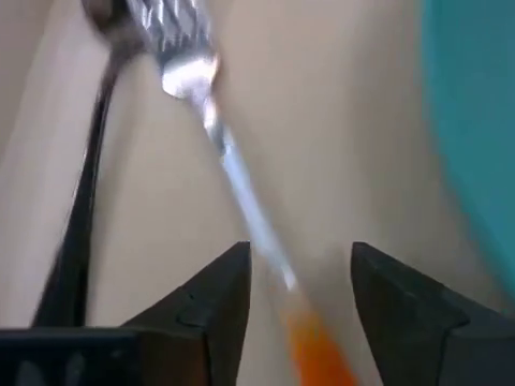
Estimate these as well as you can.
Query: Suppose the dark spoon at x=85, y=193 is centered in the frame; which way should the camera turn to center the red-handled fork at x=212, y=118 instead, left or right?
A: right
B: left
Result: A
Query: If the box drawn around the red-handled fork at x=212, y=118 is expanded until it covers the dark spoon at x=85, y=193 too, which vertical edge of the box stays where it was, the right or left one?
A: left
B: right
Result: B
